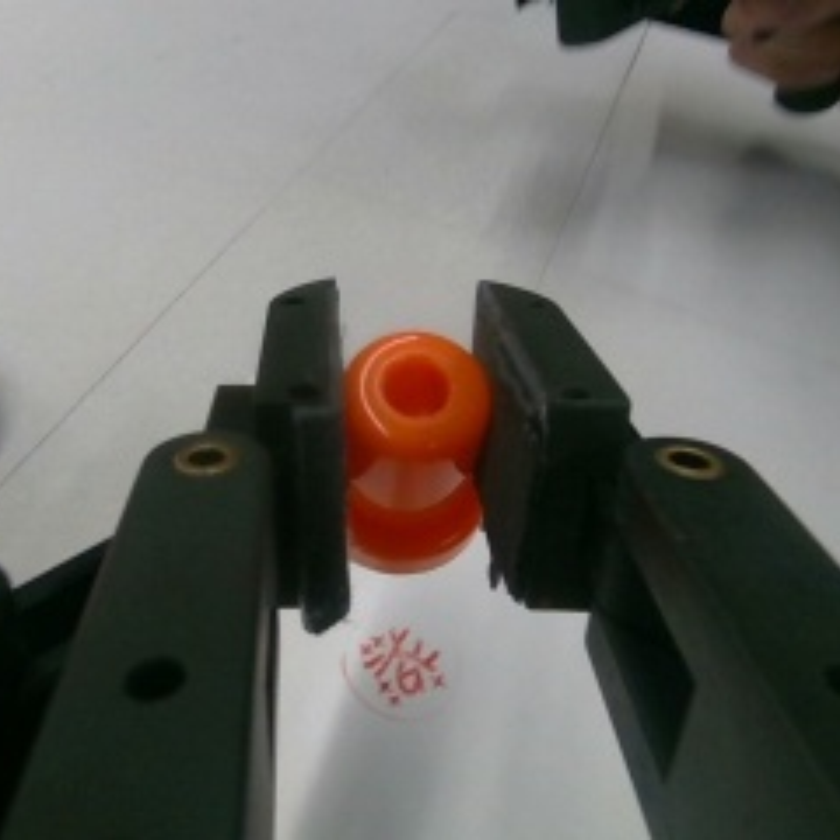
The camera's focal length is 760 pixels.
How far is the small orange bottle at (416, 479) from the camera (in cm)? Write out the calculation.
Real size: about 3.1 cm
Endpoints: (416, 334), (416, 568)
Apparent size = 568 - 334 = 234 px
Distance = focal length * real size / apparent size = 760 * 3.1 / 234 = 10.1 cm
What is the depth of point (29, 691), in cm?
6.2
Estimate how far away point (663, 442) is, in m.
0.077
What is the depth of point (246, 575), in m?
0.060
